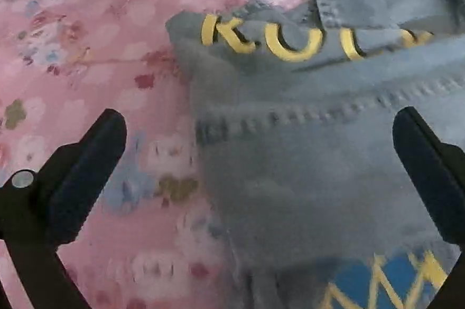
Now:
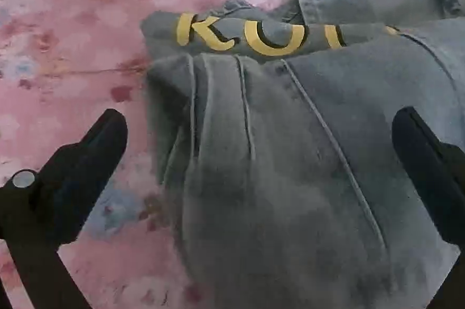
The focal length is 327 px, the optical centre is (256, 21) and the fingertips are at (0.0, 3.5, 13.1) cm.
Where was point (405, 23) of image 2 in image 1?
[419, 26]
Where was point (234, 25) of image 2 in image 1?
[256, 28]
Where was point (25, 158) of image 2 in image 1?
[49, 138]
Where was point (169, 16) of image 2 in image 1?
[194, 16]
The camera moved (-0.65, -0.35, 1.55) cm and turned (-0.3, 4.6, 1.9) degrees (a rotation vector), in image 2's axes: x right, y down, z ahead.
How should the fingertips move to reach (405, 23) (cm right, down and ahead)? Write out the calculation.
Same point in image 1: (419, 26)
Lens distortion: too large to triangulate
Depth by eye ≈ 28.1 cm
Right of the camera ≈ 13.8 cm
Down from the camera ≈ 0.2 cm
Offset = (right, down, depth) − fingertips = (13.8, 0.2, 28.1) − (0.0, 3.5, 13.1) = (13.8, -3.3, 15.0) cm
Is that point where the fingertips would close? no
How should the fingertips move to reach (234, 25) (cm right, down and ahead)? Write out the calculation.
Same point in image 1: (256, 28)
Lens distortion: small
Corrected for the turn = (256, 28) rotated by (0.3, -4.6, -1.9) degrees = (230, 27)
Shift in x = 230 − 234 = -4 px, too small to triangulate
Depth by eye ≈ 23.8 cm
Right of the camera = (x − centre x) × depth ÷ focal length = (234 − 256) × 23.8 ÷ 327 = -1.6 cm
Down from the camera = (y − centre y) × depth ÷ focal length = (25 − 21) × 23.8 ÷ 327 = 0.3 cm
Offset = (right, down, depth) − fingertips = (-1.6, 0.3, 23.8) − (0.0, 3.5, 13.1) = (-1.6, -3.2, 10.7) cm
Is that point where the fingertips would close? no
